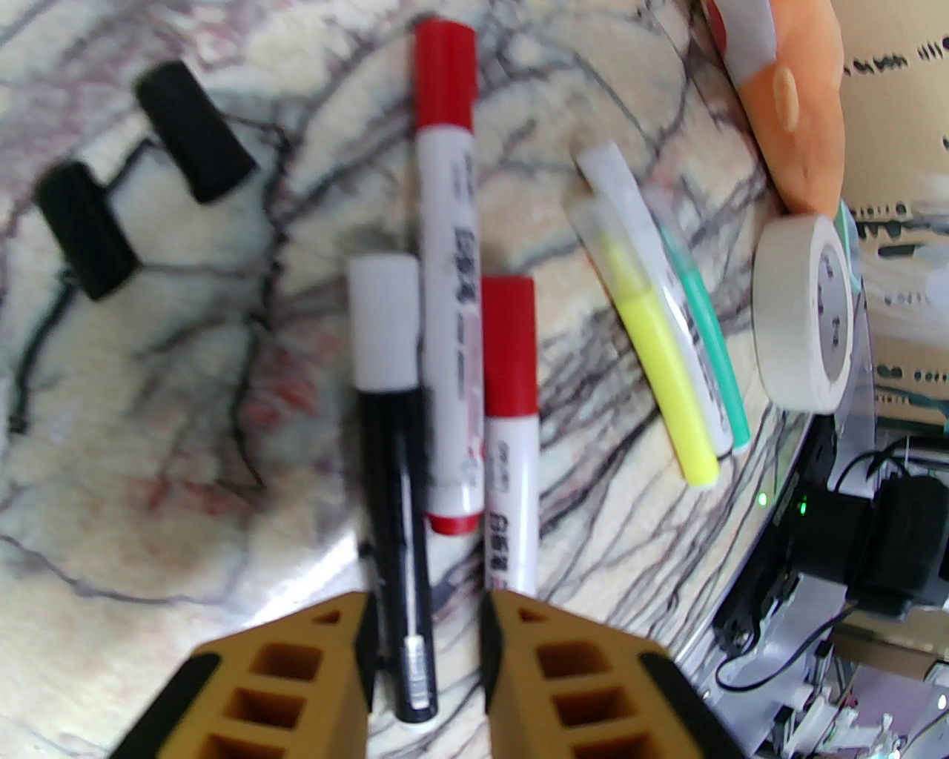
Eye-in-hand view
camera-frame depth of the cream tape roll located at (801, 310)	7 in.
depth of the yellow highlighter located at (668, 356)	6 in.
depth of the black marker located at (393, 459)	5 in.
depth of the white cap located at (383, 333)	4 in.
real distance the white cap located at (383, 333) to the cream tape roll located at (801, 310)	8 in.
